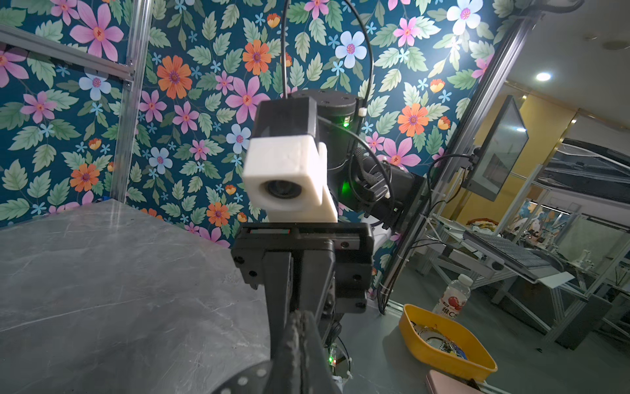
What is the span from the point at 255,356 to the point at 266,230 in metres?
0.41

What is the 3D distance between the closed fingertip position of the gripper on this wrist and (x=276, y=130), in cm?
8.0

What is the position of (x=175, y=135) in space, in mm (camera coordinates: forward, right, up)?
(751, -433, 202)

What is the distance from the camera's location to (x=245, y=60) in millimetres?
668

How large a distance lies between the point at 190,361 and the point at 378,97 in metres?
0.75

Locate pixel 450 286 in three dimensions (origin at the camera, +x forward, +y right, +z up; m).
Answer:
(0.773, 0.521, -0.288)

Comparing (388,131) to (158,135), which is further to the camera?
(158,135)

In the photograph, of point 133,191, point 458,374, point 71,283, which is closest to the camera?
point 71,283

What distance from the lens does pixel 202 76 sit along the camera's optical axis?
69.4 cm

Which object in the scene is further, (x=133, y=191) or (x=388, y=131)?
(x=133, y=191)

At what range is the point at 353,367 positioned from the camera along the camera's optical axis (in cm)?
52.0

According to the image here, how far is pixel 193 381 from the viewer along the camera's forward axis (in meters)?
0.38

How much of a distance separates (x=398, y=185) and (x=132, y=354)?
547mm

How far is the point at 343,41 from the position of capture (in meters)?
0.62

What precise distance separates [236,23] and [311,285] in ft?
2.50

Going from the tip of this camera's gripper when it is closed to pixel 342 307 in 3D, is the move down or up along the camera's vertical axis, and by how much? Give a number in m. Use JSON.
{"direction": "down", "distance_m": 0.030}

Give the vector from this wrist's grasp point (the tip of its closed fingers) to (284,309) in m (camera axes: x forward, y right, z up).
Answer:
(0.035, -0.010, -0.009)

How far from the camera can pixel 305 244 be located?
15.8 cm

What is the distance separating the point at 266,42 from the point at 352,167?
22.82 inches

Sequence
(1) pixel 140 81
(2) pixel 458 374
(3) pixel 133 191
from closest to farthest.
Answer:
(2) pixel 458 374
(1) pixel 140 81
(3) pixel 133 191

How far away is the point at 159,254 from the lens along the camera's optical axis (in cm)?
61.1

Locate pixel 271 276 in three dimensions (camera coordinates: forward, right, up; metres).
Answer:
(0.144, -0.020, -0.047)

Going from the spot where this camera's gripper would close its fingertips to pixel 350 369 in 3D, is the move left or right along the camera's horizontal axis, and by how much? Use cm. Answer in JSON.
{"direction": "right", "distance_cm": 11.4}

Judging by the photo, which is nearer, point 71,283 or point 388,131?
point 71,283

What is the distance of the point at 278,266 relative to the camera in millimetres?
148

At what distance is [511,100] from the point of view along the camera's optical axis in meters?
0.47

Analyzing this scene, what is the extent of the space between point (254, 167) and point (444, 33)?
0.76 m
